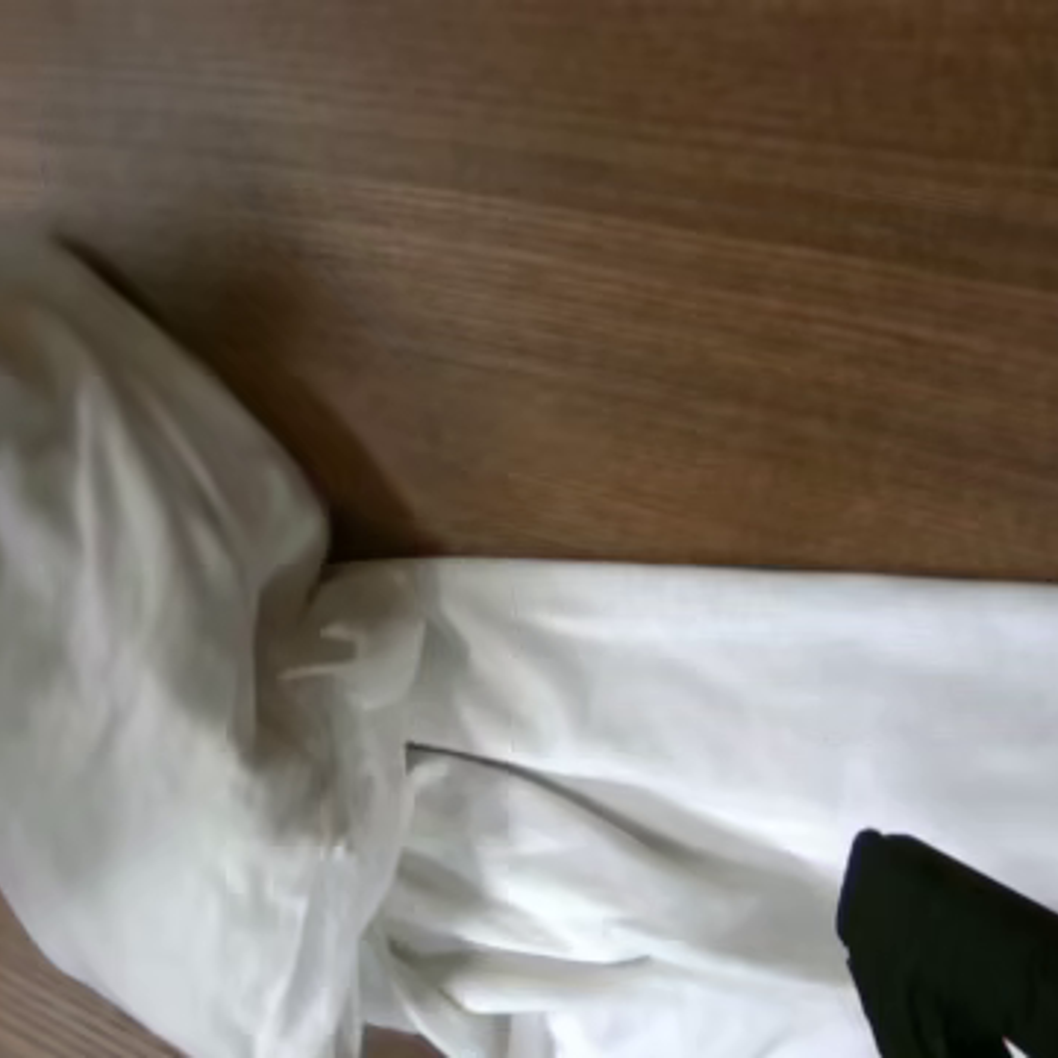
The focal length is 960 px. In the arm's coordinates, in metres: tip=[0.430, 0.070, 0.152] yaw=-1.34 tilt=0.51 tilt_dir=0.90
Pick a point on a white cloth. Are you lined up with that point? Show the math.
White cloth: at (709, 768)
Going straight down, the gripper lands at: (612, 645)
Error right in the picture: about 0.025 m
Error up in the picture: about -0.029 m
Picture right, in the arm's axes = (cos(yaw), sin(yaw)) = (cos(-1.34), sin(-1.34)) = (0.229, -0.973)
Picture up, in the arm's axes = (-sin(yaw), cos(yaw)) = (0.973, 0.229)
Move = error right * picture right + error up * picture up = 0.025 * (0.229, -0.973) + (-0.029) * (0.973, 0.229) = (-0.022, -0.031) m
New position = tip + move = (0.430, 0.070) + (-0.022, -0.031) = (0.408, 0.039) m
Distance to move = sqrt((-0.022)^2 + (-0.031)^2) = 0.038 m
Lined up (within 0.02 m)? 0.038 >= 0.02, so no
